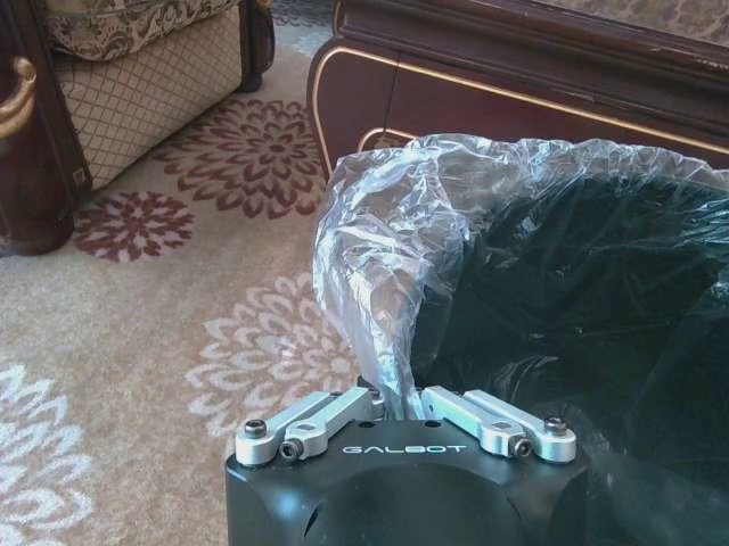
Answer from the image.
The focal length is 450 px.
Let me know the depth of point 710,131. Measure in millimeters. A rough figure will do. Answer in a sentence.
=> That's 533 mm.
Depth of point 302,305 from the viewer (millimeters)? A rough figure will do. Tell me briefly.
=> Around 820 mm.
Work out how far point 210,355 is from the camera's viewpoint. Measure in millimeters. A rough figure will do. Answer in a sentence.
=> Its depth is about 715 mm.
How much more distant from the viewpoint is point 96,307 than point 546,118 (millimeters)? A rough figure will do. Answer in a sentence.
=> My estimate is 166 mm.
How far off is point 710,131 from point 96,307 (millimeters)? A rough figure will do. Answer in a sentence.
=> I'd say 915 mm.
Determine whether point 155,93 is located at a distance greater than 460 mm from the camera.
=> Yes
